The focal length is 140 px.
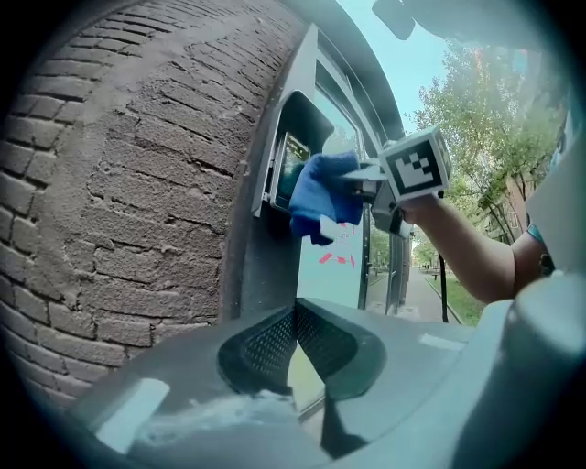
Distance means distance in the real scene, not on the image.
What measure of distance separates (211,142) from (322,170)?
0.271 metres

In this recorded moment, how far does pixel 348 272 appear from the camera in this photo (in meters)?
0.809

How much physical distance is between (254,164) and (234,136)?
15.1cm

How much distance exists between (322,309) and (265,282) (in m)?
0.155

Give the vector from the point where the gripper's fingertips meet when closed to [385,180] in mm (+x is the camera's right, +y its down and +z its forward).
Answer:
(105, -117, 38)

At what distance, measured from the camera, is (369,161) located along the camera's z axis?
213 mm

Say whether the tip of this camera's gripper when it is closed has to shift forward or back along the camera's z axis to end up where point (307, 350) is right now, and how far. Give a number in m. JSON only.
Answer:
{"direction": "back", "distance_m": 0.025}

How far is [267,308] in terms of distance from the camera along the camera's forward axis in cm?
22.2

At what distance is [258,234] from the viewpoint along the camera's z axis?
0.220 meters

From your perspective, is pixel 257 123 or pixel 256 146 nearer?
pixel 256 146

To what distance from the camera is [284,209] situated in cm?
22.5

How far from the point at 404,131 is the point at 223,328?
4.450 m

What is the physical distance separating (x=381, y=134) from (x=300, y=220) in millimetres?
3904

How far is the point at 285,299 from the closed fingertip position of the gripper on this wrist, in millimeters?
161

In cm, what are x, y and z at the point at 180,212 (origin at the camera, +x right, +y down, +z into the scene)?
(-22.3, -3.9, 22.5)

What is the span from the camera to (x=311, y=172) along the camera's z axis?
0.211m

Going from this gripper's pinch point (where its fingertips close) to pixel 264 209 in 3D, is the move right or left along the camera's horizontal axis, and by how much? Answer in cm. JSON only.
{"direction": "left", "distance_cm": 5.9}

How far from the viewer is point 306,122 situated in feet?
0.821

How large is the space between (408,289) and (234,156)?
506.7 centimetres

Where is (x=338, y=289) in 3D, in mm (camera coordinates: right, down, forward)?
(246, 328, 729)

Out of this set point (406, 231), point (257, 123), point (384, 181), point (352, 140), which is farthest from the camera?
point (352, 140)

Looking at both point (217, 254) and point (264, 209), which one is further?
point (217, 254)

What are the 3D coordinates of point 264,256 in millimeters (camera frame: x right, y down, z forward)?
(-51, 41, 225)

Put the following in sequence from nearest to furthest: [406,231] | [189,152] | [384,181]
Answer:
1. [384,181]
2. [406,231]
3. [189,152]

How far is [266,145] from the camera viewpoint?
210mm

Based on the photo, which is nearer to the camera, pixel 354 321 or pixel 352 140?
pixel 354 321

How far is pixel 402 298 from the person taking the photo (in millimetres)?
3127
